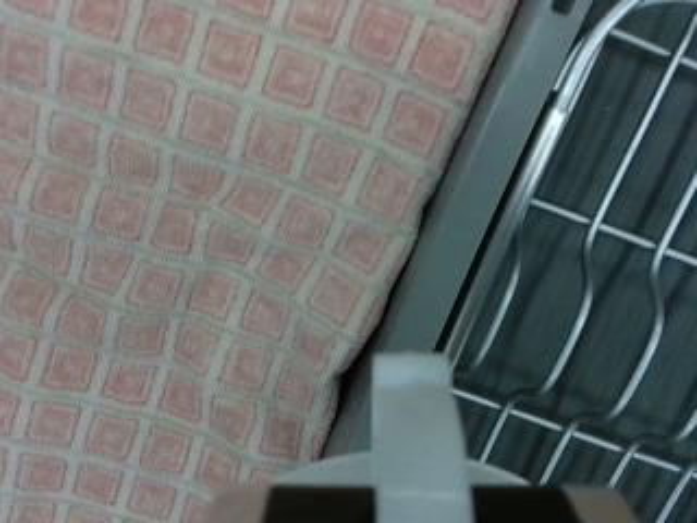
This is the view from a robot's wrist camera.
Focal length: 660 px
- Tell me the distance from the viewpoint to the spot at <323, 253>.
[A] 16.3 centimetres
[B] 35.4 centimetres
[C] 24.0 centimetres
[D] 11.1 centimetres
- [C] 24.0 centimetres
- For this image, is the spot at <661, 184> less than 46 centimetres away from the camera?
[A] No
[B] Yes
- [B] Yes
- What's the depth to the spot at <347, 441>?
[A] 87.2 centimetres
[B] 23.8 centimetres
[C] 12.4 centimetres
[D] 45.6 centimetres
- [B] 23.8 centimetres
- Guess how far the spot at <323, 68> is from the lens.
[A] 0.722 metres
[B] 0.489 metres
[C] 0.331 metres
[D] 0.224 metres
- [D] 0.224 metres
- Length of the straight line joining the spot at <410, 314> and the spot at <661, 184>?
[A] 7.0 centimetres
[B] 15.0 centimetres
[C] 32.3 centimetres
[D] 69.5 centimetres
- [B] 15.0 centimetres
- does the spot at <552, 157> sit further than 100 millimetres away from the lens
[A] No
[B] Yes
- [B] Yes
